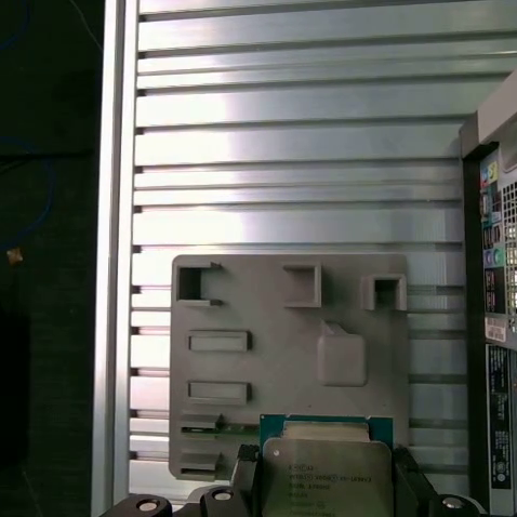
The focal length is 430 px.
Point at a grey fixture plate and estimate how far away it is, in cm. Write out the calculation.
Pixel: (281, 321)
Edge pixels: (170, 366), (409, 366)
Span in the image = 409 - 170 = 239 px
True span: about 21.7 cm
Depth = focal length * true span / span in the image = 430 * 21.7 / 239 = 39.0 cm
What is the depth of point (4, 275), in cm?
130.2
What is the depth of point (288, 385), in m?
0.389
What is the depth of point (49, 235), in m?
1.294
